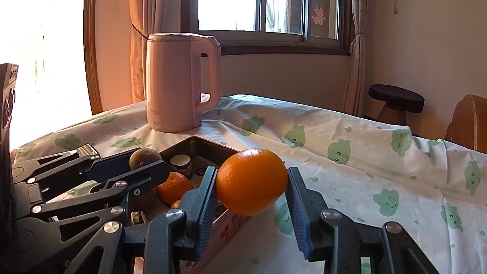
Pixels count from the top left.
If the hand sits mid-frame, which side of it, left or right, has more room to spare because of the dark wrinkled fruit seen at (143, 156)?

right

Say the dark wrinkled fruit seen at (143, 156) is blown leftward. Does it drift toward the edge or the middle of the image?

the edge

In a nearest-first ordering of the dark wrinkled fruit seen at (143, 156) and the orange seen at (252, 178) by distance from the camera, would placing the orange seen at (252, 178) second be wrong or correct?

wrong

